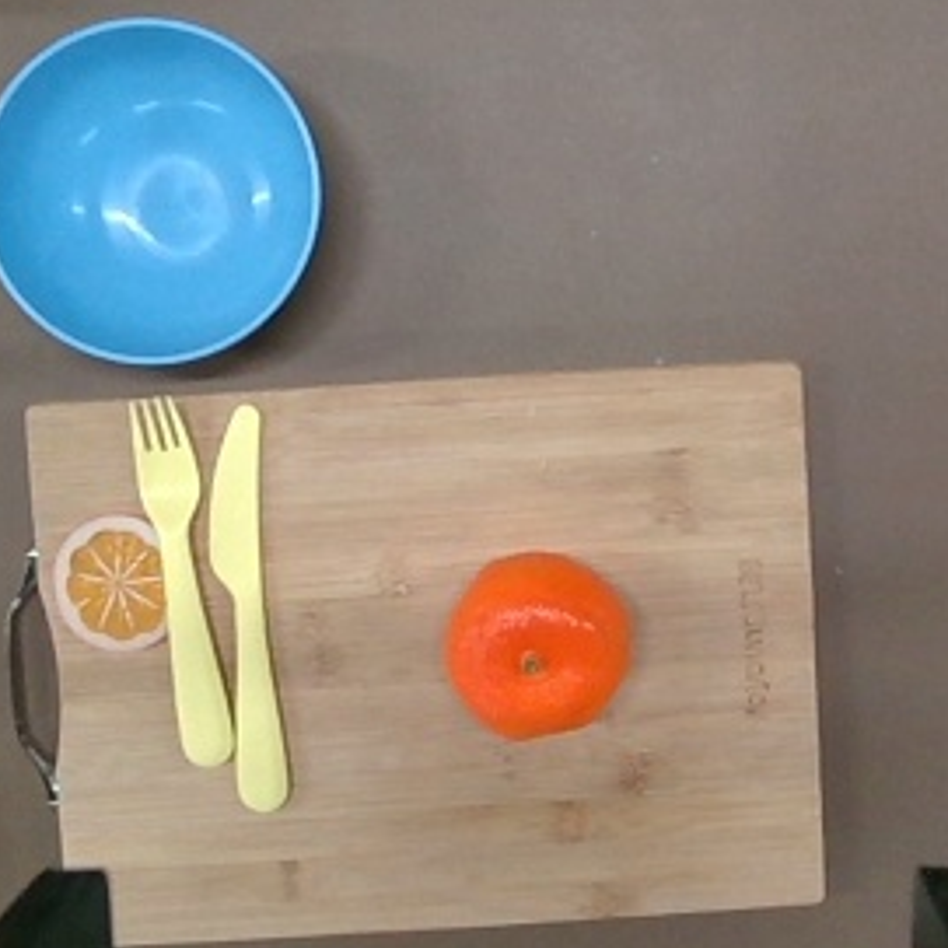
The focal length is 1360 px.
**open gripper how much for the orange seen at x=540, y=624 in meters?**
0.071 m

